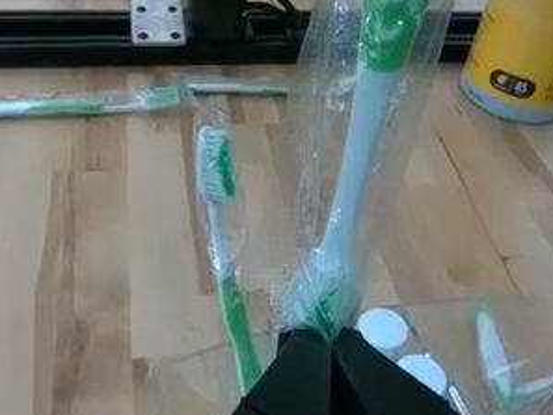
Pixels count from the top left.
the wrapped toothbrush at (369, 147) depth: 0.121 m.
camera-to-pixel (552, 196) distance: 0.496 m.
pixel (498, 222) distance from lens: 0.467 m.
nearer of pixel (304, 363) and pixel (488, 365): Pixel (304, 363).
